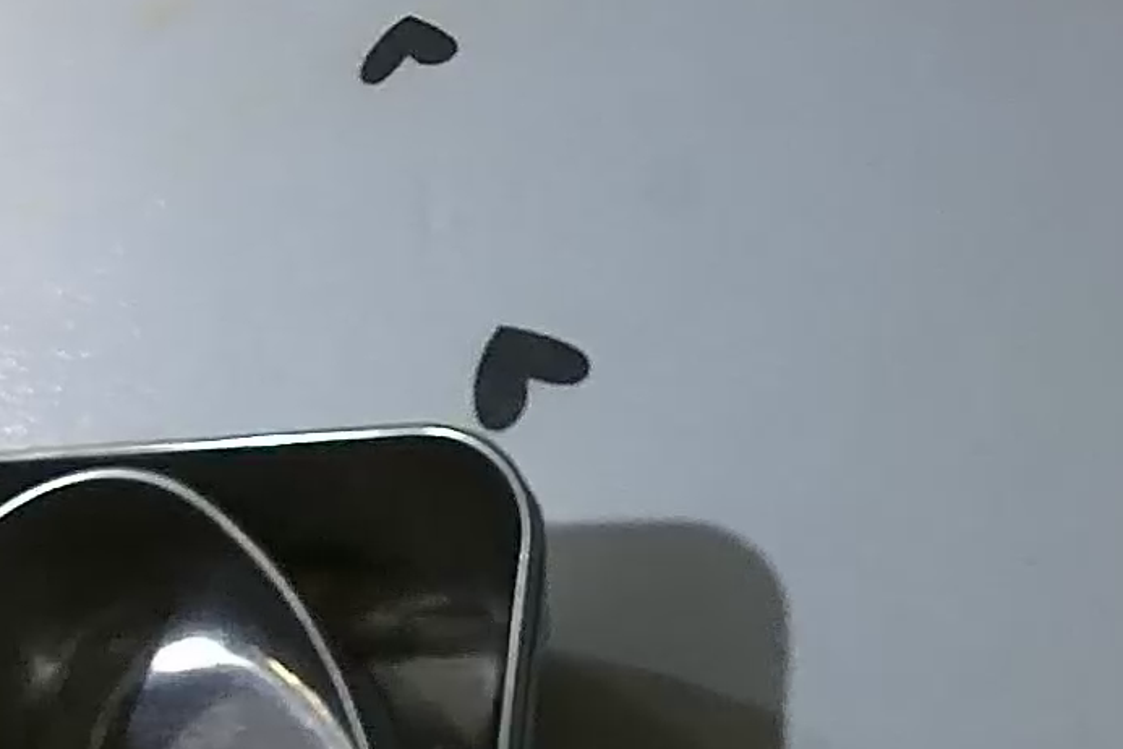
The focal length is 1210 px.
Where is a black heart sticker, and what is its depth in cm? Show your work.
Location: (514, 357)
Opposite edges: (473, 395), (563, 340)
Size in the image = √((563 - 473)² + (395 - 340)²) = 105 px
Actual size ≈ 2.0 cm
Depth = focal length × actual size / size in the image = 1210 × 2.0 / 105 = 23.0 cm
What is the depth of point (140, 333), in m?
0.26
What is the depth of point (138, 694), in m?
0.19
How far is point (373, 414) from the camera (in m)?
0.23
